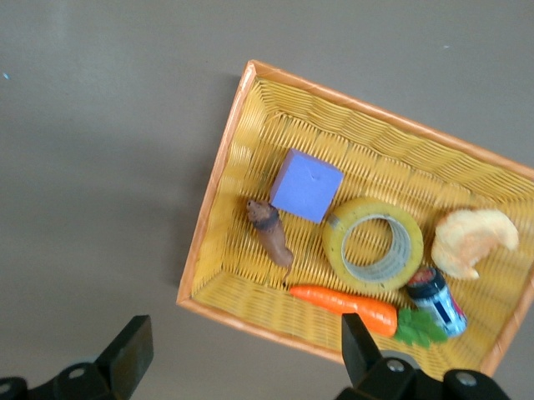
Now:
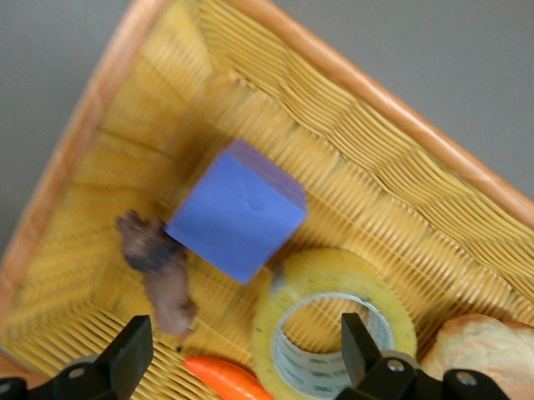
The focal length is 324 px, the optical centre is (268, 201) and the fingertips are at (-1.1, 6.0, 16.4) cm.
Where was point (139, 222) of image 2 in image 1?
[257, 203]
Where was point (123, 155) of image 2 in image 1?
[235, 172]
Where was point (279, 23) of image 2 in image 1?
[307, 86]
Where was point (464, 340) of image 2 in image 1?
[449, 225]
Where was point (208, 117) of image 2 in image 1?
[269, 140]
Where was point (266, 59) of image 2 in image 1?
[299, 102]
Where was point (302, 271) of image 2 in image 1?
[346, 211]
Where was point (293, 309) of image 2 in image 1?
[348, 233]
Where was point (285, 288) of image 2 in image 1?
[340, 222]
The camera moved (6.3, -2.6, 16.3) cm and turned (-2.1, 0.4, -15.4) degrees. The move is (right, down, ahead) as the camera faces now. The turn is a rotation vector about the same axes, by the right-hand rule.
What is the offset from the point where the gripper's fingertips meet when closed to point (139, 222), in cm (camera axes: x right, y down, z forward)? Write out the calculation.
Match in image 1: (257, 203)
Lens distortion: small
Corrected for the turn = (257, 203) rotated by (2.1, -0.4, 15.4) degrees = (256, 188)
Parallax in x = 256 - 139 = 117 px
Pixels from centre = 256 - 268 = -12 px
Depth = (focal length * move right - pixels from centre * move ahead) / parallax = (324 * 6.3 - (-12) * 16.3) / 117 = (2041.2 - (-195.6)) / 117 = 2236.8 / 117 = 19.1 cm
Right of the camera = (x - centre x) * depth / focal length = (139 - 268) * 19.1 / 324 = -7.6 cm
Down from the camera = (y - centre y) * depth / focal length = (222 - 201) * 19.1 / 324 = 1.2 cm
From the fingertips = (right, down, depth) - fingertips = (-7.6, 1.2, 19.1) - (-1.1, 6.0, 16.4) = (-6.5, -4.8, 2.7) cm
Between the fingers? no
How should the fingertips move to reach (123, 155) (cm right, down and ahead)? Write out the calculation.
Match in image 1: (235, 172)
Lens distortion: small
Corrected for the turn = (235, 172) rotated by (2.1, -0.4, 15.4) degrees = (243, 152)
Parallax in x = 243 - 123 = 120 px
Pixels from centre = 243 - 268 = -25 px
Depth = (focal length * move right - pixels from centre * move ahead) / parallax = (324 * 6.3 - (-25) * 16.3) / 120 = (2041.2 - (-407.5)) / 120 = 2448.7 / 120 = 20.4 cm
Right of the camera = (x - centre x) * depth / focal length = (123 - 268) * 20.4 / 324 = -9.1 cm
Down from the camera = (y - centre y) * depth / focal length = (155 - 201) * 20.4 / 324 = -2.9 cm
From the fingertips = (right, down, depth) - fingertips = (-9.1, -2.9, 20.4) - (-1.1, 6.0, 16.4) = (-8.0, -8.9, 4.0) cm
Between the fingers? no
